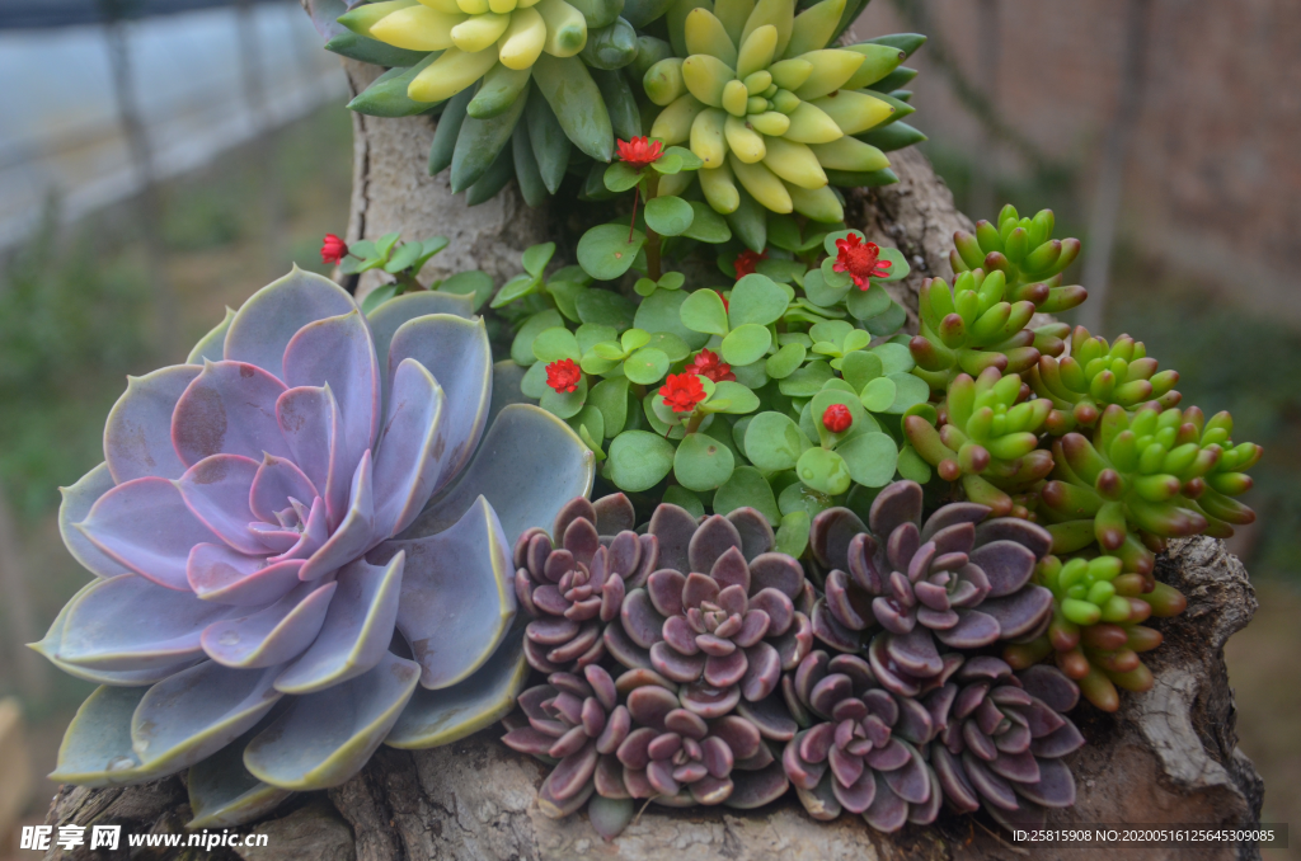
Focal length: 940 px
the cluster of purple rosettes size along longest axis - 113 millimeters
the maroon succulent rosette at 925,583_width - 46 millimeters
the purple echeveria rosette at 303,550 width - 131 millimeters
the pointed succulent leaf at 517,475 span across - 27 millimeters
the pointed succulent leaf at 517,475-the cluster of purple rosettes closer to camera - the cluster of purple rosettes
